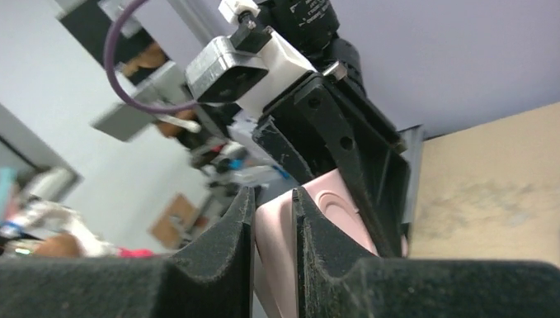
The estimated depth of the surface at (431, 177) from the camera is 627mm.
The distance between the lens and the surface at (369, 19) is 643mm.
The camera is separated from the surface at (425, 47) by 638mm.
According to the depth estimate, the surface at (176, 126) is 1866mm from the camera.
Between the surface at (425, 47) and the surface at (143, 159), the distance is 2680mm.
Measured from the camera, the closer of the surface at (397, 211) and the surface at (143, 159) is the surface at (397, 211).
